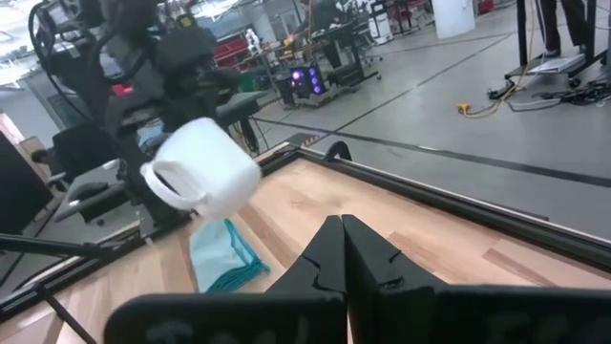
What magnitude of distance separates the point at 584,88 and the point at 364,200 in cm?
288.2

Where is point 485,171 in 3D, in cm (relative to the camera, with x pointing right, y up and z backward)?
(117.9, 1.3, -202.1)

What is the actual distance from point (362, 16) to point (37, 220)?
5530 millimetres

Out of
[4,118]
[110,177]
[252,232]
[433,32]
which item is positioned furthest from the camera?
[433,32]

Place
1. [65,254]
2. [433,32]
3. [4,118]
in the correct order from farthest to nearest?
[433,32]
[4,118]
[65,254]

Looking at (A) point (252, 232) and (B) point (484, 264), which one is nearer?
(B) point (484, 264)

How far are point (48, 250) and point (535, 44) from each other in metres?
4.330

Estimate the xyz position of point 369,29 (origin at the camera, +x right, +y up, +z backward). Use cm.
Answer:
(109.5, 248.9, -530.5)

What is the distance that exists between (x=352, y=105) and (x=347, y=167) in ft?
12.426

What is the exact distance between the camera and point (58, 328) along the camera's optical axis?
0.275m

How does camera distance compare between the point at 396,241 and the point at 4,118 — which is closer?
the point at 396,241

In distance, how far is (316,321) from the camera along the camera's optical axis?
0.035 metres

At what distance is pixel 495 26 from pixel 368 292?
6232 mm

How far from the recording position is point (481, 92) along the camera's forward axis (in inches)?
124.69

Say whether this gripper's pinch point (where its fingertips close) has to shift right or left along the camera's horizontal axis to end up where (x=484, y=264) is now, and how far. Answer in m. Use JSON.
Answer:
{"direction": "right", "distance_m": 0.192}

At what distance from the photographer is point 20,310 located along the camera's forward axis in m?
0.623

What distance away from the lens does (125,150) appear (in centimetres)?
62.5

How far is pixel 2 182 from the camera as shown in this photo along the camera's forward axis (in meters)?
3.656

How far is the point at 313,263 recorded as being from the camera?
69 millimetres

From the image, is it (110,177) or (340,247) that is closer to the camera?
(340,247)

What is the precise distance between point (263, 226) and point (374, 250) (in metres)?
0.531

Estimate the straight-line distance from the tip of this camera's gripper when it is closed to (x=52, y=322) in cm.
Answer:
30.8

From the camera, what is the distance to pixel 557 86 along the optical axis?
8.730ft

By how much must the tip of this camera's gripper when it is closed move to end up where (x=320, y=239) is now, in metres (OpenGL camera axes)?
(-0.007, 0.001, 0.026)

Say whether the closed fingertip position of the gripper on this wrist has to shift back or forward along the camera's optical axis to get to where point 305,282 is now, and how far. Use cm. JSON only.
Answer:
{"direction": "back", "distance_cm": 4.9}

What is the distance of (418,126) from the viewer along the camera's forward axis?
300.8cm

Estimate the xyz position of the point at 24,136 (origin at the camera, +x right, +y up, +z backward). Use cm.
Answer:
(-394.0, 52.0, -426.2)
